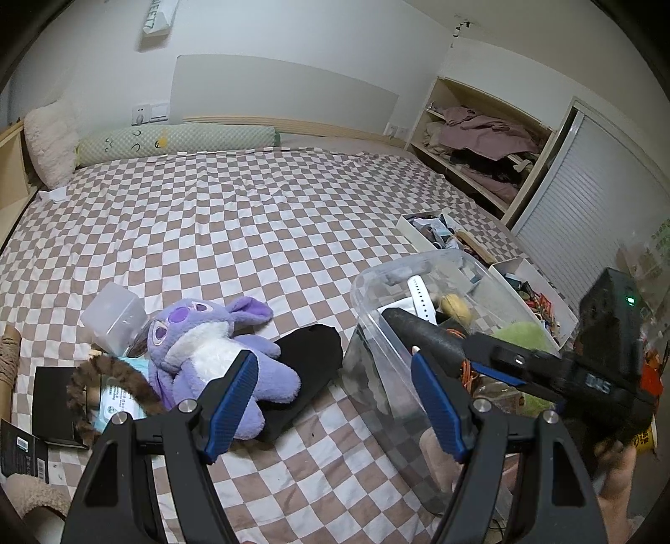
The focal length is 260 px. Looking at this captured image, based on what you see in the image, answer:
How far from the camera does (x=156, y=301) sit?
1.269ft

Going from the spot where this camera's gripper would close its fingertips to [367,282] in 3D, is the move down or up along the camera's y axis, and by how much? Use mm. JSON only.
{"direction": "up", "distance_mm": 39}

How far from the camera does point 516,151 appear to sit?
89.0 cm

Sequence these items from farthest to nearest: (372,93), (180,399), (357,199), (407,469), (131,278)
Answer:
(372,93)
(357,199)
(131,278)
(407,469)
(180,399)

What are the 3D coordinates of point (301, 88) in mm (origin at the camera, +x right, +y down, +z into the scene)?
(-143, -907, 913)

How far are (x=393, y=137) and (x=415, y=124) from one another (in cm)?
18.5

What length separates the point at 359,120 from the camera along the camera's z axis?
1184 millimetres

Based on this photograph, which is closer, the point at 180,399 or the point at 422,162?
the point at 180,399

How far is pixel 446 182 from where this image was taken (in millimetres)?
1313

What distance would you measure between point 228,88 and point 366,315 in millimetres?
1101

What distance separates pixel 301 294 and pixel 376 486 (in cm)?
36.8

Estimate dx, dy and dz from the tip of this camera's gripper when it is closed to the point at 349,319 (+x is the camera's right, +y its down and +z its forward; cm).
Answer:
(3.3, 2.9, 36.1)

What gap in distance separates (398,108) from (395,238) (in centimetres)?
102.9

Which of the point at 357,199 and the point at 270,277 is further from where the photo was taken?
the point at 357,199

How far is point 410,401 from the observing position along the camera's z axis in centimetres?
24.5

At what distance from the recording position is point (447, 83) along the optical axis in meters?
1.102

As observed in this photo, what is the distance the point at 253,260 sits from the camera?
0.519m

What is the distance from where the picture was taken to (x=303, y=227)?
0.646m

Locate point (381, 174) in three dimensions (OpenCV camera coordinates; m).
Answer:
(0.216, -0.498, 1.053)

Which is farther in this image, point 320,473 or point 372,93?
point 372,93

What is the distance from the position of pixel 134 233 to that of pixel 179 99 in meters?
0.697

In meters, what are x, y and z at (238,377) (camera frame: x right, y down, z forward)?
(-0.035, 0.034, 0.086)

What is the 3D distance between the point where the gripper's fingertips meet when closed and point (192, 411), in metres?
0.079

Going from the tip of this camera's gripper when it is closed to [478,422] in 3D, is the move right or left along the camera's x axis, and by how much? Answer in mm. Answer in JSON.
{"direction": "right", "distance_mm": 45}

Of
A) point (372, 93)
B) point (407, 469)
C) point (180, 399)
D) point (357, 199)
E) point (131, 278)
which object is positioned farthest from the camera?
point (372, 93)

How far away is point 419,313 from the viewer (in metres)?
0.289

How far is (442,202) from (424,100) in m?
0.795
